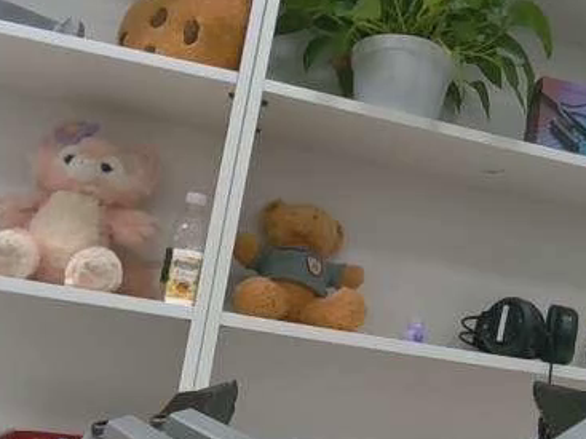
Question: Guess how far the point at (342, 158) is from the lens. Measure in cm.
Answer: About 117.8 centimeters.

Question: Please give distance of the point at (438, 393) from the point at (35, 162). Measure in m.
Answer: About 0.793 meters.

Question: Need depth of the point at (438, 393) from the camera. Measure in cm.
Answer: About 112.8 centimeters.

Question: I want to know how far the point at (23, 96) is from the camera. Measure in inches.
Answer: About 44.5 inches.

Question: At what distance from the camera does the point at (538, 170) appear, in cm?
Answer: About 104.1 centimeters.

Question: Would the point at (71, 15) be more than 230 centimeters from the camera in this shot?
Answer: No.

